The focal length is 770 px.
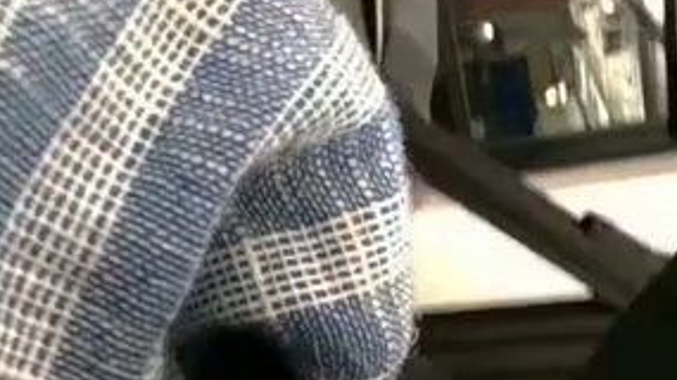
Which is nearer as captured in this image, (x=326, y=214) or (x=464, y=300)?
(x=326, y=214)

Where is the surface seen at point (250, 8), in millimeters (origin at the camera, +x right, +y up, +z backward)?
(-9, 18, -78)

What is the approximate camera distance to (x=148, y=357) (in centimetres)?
7.8

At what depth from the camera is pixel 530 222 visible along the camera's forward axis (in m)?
0.333

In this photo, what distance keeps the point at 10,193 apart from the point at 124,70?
16mm

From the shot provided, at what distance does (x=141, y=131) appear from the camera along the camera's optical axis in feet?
0.246

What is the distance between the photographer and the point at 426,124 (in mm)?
337

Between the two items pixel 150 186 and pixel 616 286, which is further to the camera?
pixel 616 286

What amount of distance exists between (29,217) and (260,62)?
2.8 cm

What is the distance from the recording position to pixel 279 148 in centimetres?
7.9

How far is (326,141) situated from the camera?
0.080 m

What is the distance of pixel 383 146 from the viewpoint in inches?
3.25

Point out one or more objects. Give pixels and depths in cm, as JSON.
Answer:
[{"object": "striped shirt", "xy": [293, 336], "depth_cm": 8.0}]

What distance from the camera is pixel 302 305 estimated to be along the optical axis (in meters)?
0.080

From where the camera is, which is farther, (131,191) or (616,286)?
(616,286)

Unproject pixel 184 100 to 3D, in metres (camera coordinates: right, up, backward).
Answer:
(-0.016, 0.009, -0.076)

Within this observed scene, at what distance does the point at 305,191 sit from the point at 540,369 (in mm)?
317
